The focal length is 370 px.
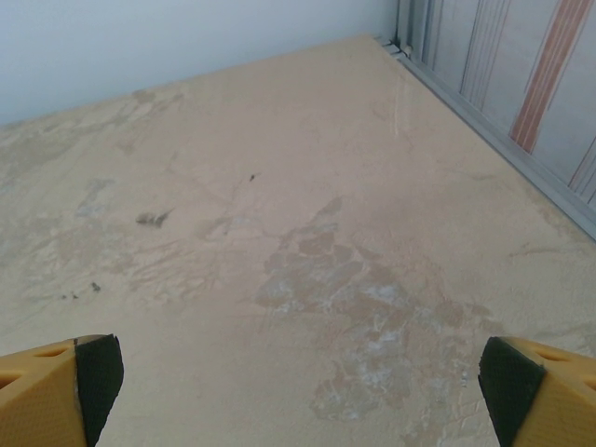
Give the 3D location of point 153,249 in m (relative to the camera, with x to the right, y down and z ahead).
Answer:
(-0.120, 0.024, 0.309)

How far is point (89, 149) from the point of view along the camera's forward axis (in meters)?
0.42

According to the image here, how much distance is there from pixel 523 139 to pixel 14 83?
667mm

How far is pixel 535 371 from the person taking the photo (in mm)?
73

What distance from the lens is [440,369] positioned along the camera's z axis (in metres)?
0.21

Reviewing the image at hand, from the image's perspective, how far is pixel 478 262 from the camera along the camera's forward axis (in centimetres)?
25.9

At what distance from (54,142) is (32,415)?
0.47 metres

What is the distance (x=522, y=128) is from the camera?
1.271 ft

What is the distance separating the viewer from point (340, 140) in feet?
1.23

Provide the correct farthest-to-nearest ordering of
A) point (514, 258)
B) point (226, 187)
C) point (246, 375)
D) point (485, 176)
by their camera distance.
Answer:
point (226, 187)
point (485, 176)
point (514, 258)
point (246, 375)

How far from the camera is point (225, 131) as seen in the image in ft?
1.35

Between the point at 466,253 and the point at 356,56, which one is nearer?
the point at 466,253

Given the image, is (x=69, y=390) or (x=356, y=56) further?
(x=356, y=56)

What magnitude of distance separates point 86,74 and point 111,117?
4.92 inches

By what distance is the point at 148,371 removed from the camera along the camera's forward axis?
9.38 inches

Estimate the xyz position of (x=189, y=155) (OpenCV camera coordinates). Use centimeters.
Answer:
(-11.4, -7.1, 39.2)

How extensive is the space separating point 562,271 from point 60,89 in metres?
0.65
